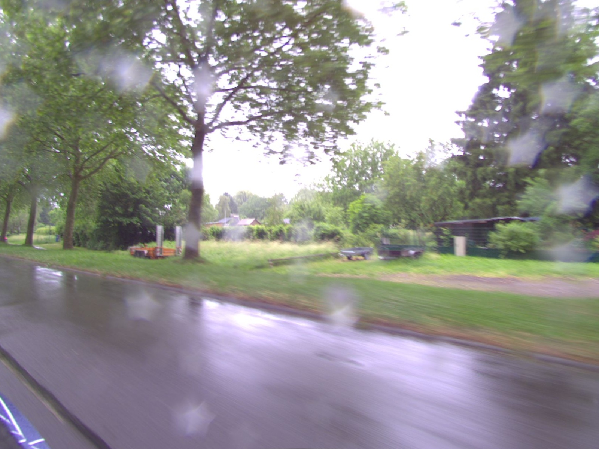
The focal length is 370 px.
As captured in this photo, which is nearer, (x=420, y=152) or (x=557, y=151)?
(x=557, y=151)

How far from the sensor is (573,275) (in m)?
15.9

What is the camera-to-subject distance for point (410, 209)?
37.8 metres

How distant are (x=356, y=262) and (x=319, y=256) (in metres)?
2.93

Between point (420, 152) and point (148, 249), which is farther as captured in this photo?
point (420, 152)

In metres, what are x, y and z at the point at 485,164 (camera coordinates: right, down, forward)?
(16.57, -5.22, 33.20)

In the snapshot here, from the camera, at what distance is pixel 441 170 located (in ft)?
112

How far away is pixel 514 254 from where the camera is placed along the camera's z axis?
2189cm

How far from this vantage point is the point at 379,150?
6102cm

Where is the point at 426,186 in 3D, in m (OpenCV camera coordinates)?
(12.29, -3.59, 36.00)

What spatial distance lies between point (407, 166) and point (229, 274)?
30.4m

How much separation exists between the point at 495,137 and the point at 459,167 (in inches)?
142

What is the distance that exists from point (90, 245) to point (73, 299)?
2657 centimetres

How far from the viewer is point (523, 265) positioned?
1811cm

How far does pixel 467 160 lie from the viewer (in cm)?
3332

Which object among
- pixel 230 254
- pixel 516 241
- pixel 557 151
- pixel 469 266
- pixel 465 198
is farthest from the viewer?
pixel 465 198

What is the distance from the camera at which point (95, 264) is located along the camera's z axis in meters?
14.2

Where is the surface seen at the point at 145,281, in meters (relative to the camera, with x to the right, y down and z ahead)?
(-4.31, 1.54, 10.47)

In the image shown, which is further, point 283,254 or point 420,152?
point 420,152

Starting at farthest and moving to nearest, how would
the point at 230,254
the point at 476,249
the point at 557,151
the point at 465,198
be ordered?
1. the point at 465,198
2. the point at 557,151
3. the point at 230,254
4. the point at 476,249

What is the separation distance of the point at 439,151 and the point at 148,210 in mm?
29801

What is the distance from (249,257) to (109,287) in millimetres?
11167

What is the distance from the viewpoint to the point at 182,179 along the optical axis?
148ft
